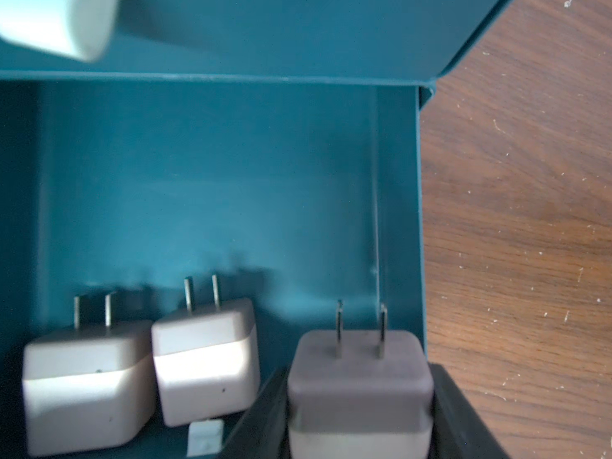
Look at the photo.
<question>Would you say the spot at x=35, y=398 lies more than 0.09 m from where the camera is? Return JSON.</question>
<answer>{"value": true}</answer>
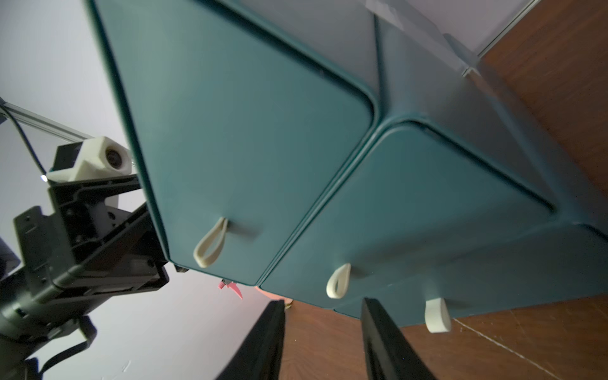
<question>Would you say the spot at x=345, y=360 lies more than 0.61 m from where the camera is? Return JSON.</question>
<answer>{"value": false}</answer>
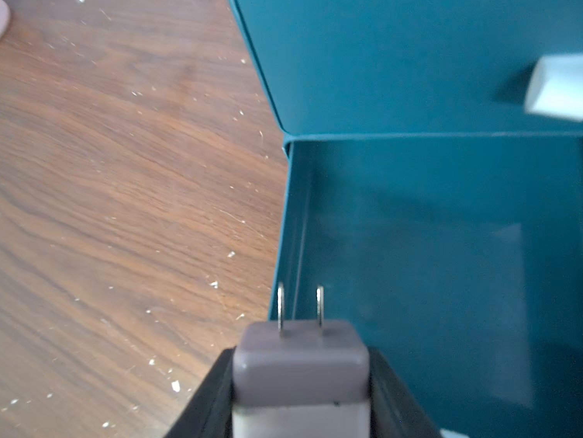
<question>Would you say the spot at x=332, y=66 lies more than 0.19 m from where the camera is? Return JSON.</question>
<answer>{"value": false}</answer>
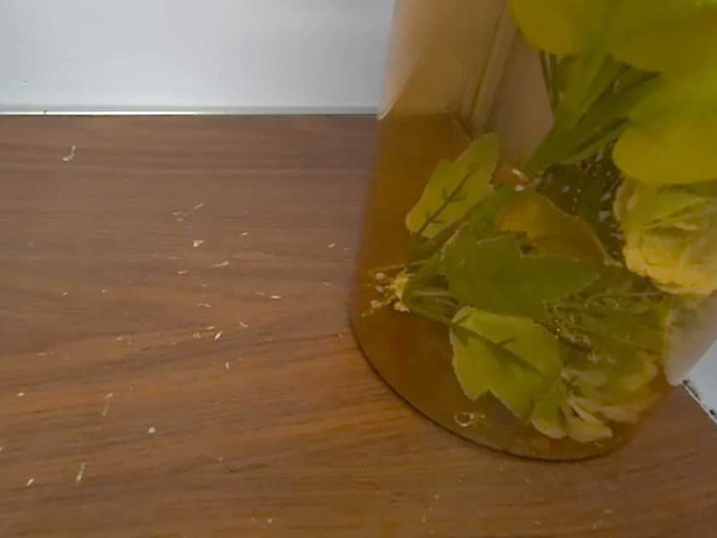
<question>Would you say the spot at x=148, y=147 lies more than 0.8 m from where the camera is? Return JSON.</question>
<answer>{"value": false}</answer>
